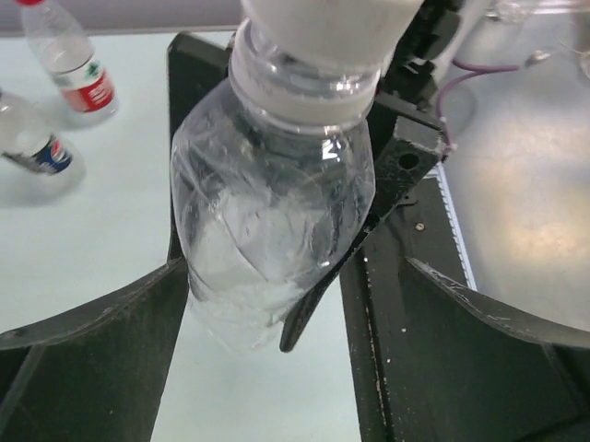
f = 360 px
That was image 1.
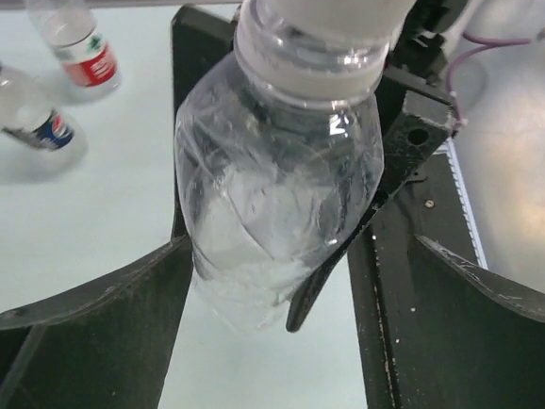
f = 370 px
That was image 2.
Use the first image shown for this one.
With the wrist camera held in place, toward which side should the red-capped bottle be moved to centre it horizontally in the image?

Right

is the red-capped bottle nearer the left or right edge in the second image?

Left

